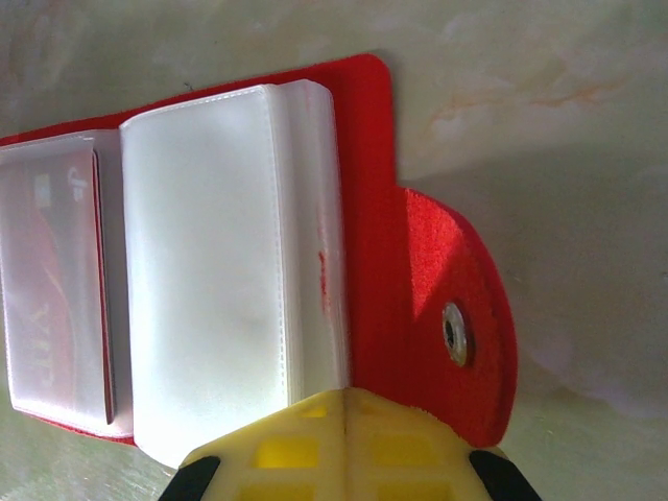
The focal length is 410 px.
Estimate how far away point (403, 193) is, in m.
0.09
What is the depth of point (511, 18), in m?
0.08
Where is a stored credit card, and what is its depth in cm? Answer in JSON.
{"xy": [52, 292], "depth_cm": 13.2}
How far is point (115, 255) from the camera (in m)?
0.12
